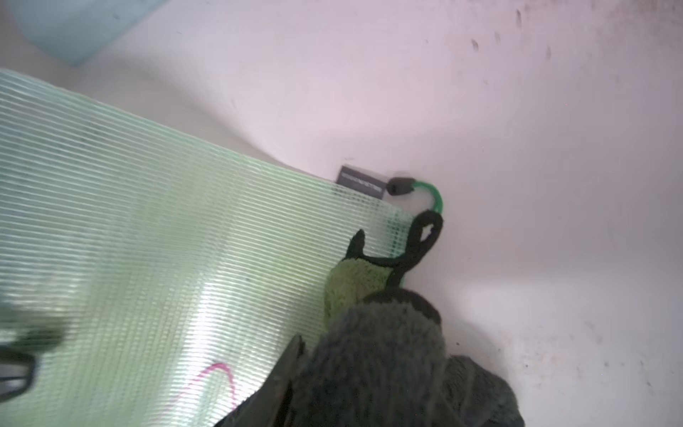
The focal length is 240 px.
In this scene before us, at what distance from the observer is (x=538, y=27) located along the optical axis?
0.179 meters

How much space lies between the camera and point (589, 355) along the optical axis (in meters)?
0.154

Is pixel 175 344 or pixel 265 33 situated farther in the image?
pixel 265 33

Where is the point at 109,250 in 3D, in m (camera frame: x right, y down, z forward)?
(-0.158, 0.024, 0.164)

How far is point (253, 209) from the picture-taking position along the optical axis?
168 mm

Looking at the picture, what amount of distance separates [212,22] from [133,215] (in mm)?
149

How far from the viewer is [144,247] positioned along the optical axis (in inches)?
6.46

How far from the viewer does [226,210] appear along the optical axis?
0.551ft

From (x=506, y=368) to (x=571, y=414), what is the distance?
4.6cm

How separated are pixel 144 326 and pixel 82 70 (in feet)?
0.617

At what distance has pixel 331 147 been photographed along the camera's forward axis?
0.173m

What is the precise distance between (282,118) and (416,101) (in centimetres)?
9.8

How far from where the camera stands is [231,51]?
0.183m

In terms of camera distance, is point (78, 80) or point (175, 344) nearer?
point (175, 344)

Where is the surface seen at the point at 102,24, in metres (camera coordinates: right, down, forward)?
(-0.177, -0.131, 0.177)

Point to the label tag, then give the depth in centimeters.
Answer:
[360, 181], 17.0 centimeters

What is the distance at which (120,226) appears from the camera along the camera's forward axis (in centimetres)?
16.6
